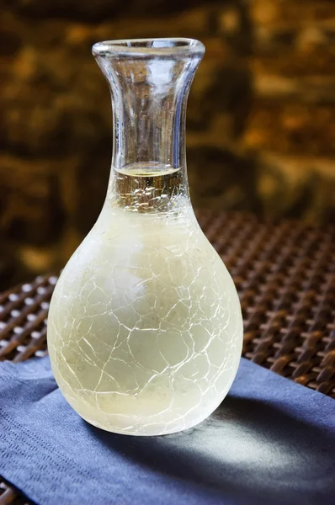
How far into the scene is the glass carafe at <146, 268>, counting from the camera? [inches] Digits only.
18.3

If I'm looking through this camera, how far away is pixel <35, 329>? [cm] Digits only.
61.5

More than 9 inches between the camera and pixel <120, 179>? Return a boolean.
True

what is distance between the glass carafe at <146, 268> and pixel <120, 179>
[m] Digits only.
0.043

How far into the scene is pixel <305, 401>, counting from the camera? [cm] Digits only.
51.8

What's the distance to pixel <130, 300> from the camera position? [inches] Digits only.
18.1

